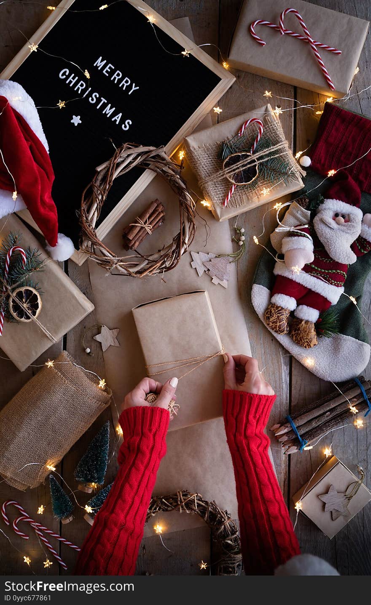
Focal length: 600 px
how far away is the small twig wreath at (100, 195) from the camera in this shot
The range from the camera to the small twig wreath at (100, 195) is 1025 mm.

how far apart the point at (360, 180) and the small twig wreath at (100, 195)
The vector from the point at (360, 180) to the small twig wreath at (100, 195) has a length of 478 mm.

Judging from the image, how far is the burlap ribbon on gift at (221, 175) from the red knit sweater sleeve at (257, 484)?
The straight-line distance between the burlap ribbon on gift at (221, 175) and the red knit sweater sleeve at (257, 484) is 541 mm.

From where this photo was taken, how far away is the kraft paper gift wrap at (127, 359)?
The kraft paper gift wrap at (127, 359) is at a depth of 1119 mm.

Where along the depth axis is the burlap ribbon on gift at (221, 175), counting from the camera?
As far as I can tell, the burlap ribbon on gift at (221, 175) is 1066 mm from the camera.

Give me the depth of the red knit sweater sleeve at (257, 484).
The image puts the red knit sweater sleeve at (257, 484) at a depth of 1007 mm.

